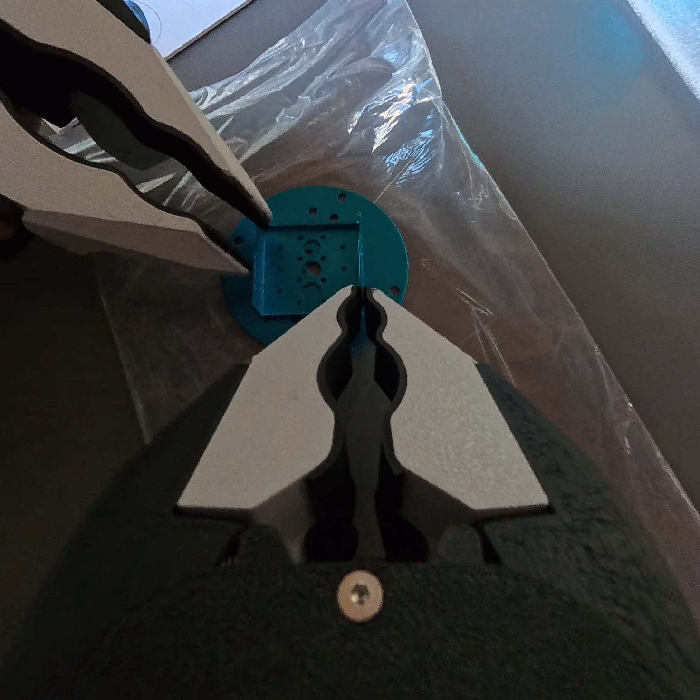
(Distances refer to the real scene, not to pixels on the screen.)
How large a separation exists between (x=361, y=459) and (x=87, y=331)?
12.4cm

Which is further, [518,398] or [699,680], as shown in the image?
[518,398]

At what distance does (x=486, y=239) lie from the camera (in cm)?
16.4

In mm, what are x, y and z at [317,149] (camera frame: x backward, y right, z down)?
(-178, -15, -95)

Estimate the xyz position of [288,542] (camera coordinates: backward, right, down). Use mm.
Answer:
(-74, -11, 36)

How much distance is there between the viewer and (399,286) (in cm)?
16.2

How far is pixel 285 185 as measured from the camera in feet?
0.575

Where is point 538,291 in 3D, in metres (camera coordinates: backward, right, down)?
(-0.158, 0.081, -0.025)

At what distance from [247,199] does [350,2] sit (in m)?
0.122

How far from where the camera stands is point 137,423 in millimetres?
154

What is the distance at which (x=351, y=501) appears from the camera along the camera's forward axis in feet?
0.476

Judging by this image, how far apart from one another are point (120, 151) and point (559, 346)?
197 mm

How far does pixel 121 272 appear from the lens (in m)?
0.168

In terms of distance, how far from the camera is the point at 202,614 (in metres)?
0.050

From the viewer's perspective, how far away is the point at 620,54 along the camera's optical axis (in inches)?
7.28

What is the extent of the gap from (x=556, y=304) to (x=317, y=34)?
0.168 metres

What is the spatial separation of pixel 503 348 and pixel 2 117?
0.570 feet

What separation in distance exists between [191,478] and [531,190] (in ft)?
0.586

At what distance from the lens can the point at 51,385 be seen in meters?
0.159
